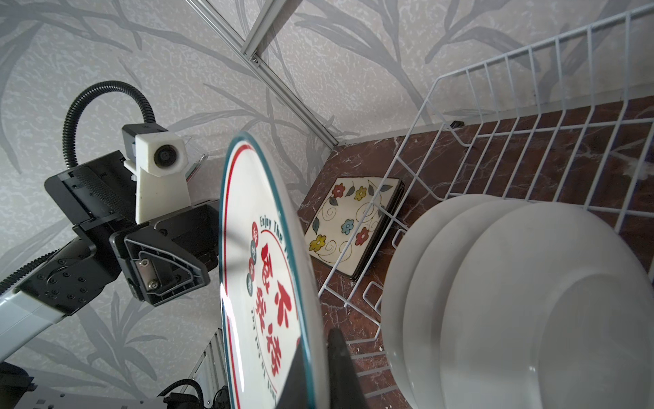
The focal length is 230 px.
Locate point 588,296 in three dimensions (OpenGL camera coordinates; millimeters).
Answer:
(171, -53, -145)

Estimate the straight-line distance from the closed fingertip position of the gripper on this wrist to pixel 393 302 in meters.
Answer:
0.110

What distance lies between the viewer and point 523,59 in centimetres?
35.2

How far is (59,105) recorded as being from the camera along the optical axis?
0.528m

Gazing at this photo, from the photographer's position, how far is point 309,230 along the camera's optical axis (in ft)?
1.942

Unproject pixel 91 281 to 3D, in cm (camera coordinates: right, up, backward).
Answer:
(-25.1, -7.7, -25.4)

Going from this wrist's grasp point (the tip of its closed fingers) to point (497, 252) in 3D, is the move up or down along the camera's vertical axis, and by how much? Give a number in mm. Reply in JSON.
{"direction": "up", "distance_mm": 22}

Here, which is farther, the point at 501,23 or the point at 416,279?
the point at 501,23

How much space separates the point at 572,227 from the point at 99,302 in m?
0.907

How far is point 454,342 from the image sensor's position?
5.66 inches

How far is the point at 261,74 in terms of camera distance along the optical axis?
72.2 centimetres

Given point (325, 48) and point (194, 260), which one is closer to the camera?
point (194, 260)

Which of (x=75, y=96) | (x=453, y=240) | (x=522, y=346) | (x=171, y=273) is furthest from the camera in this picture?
(x=75, y=96)

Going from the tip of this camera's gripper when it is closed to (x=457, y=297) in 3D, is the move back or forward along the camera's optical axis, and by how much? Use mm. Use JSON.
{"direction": "forward", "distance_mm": 54}

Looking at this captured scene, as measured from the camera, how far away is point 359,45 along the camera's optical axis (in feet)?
1.610

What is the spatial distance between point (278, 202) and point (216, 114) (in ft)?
2.382

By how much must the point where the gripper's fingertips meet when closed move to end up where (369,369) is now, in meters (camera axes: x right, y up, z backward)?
(0.079, -0.181, -0.253)

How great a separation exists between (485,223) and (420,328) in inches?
3.39

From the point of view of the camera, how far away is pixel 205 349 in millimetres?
755

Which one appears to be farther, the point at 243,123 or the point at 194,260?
the point at 243,123

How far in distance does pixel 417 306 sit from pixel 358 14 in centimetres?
49.1

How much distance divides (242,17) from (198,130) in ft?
0.998

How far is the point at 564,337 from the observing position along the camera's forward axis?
0.139 meters

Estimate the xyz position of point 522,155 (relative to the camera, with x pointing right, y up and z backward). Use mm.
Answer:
(307, 71, -345)

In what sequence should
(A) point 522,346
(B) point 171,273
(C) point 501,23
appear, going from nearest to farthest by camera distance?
(A) point 522,346, (B) point 171,273, (C) point 501,23

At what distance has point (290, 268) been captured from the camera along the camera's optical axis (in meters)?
0.070

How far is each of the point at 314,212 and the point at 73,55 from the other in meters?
0.674
